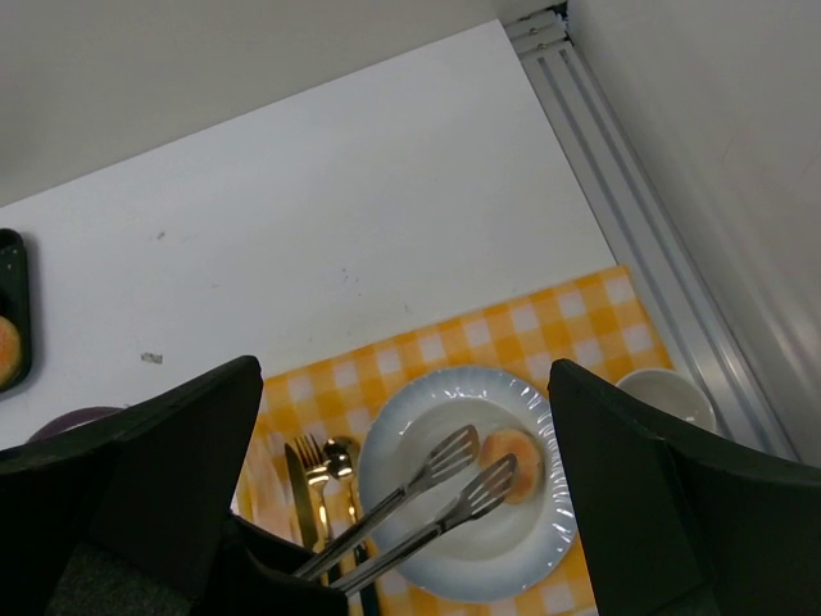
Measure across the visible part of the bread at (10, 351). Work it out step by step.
True size ≈ 7.1 cm
Edge pixels: (10, 322), (10, 379)
Size in the image = 379 - 322 = 57 px
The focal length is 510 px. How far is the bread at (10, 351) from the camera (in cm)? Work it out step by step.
Distance = focal length · true size / size in the image = 510 · 7.1 / 57 = 63.5 cm
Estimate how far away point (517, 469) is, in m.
0.444
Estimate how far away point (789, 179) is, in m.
0.385
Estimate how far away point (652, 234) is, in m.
0.562
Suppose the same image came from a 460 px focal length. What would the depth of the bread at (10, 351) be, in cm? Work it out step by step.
Distance = focal length · true size / size in the image = 460 · 7.1 / 57 = 57.3 cm
